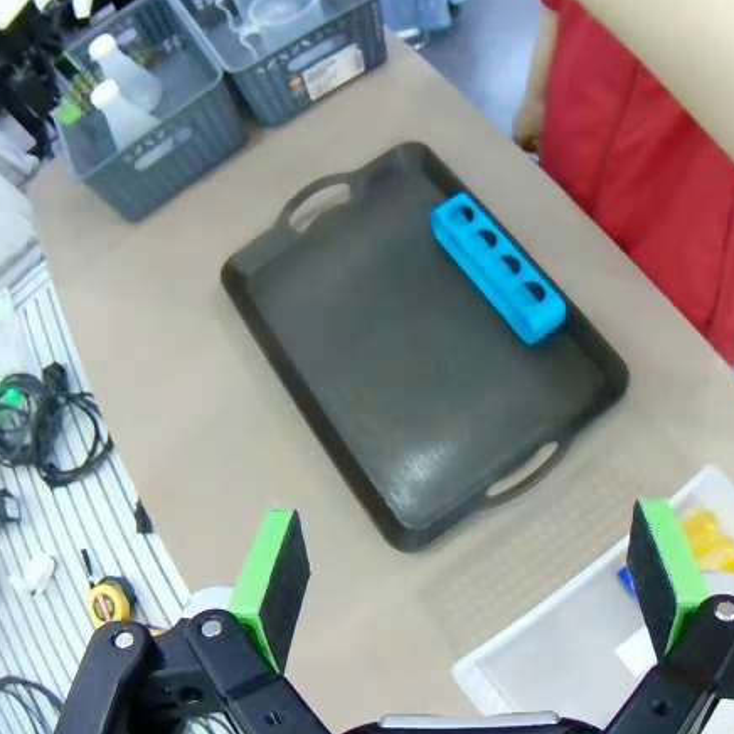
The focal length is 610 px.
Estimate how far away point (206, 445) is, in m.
0.62
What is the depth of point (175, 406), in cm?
63.8
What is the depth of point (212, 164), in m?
0.74
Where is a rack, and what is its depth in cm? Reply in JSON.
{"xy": [497, 268], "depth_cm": 59.7}
